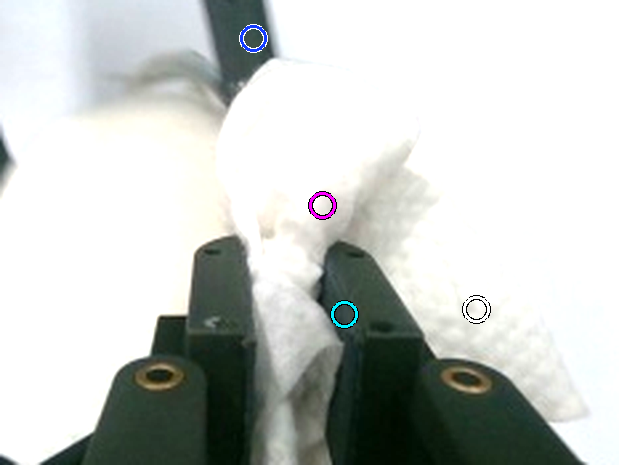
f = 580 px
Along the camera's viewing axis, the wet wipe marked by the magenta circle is 9.5cm out.
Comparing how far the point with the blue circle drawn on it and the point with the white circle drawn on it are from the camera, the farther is the point with the blue circle drawn on it.
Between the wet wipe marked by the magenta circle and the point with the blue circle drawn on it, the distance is 6.2cm.
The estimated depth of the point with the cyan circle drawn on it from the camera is 8.0cm.
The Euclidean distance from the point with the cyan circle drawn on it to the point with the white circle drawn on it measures 3.9cm.
